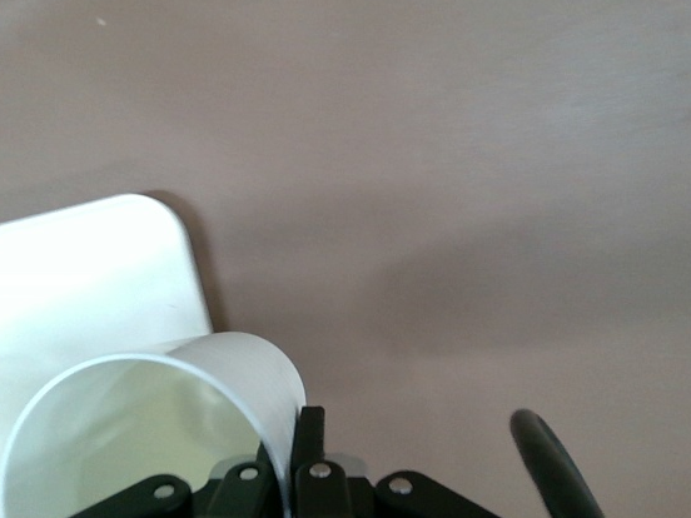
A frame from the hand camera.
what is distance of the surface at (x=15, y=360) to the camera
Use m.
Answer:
About 0.339 m
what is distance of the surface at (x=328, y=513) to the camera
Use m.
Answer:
About 0.096 m
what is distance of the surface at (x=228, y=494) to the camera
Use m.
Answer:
About 0.108 m
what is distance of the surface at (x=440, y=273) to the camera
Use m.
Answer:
About 0.283 m
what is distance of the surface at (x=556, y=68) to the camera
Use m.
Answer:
About 0.256 m
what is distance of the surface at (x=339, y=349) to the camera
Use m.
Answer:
About 0.300 m
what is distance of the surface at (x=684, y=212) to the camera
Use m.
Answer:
About 0.259 m
